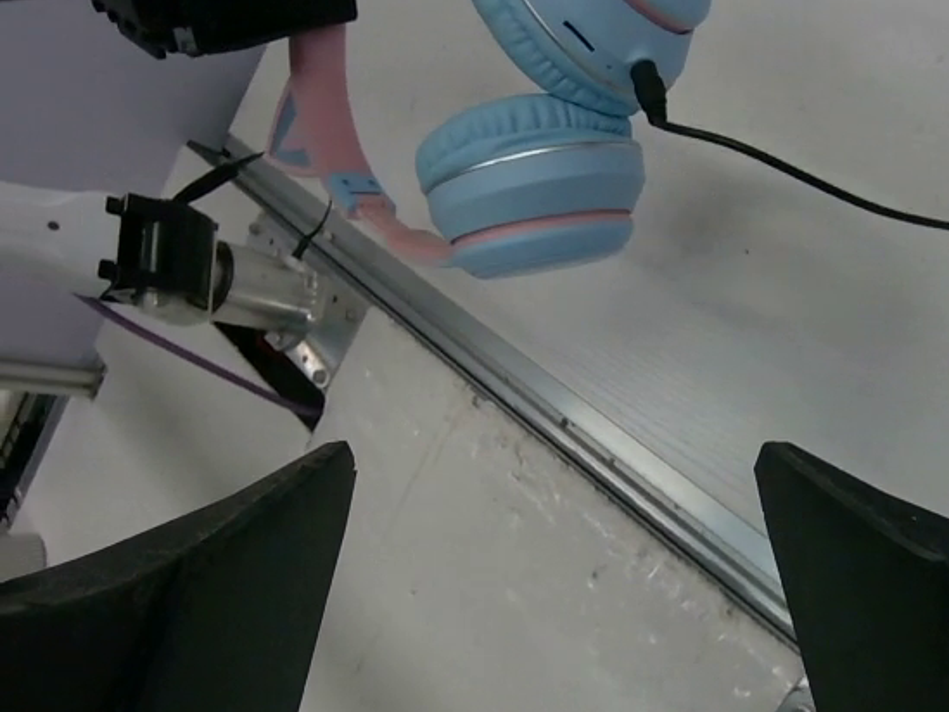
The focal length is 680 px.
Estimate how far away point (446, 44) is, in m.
0.57
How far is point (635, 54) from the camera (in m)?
0.21
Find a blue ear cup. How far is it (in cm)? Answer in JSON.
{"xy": [531, 180], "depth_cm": 21.9}
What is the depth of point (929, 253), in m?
0.35
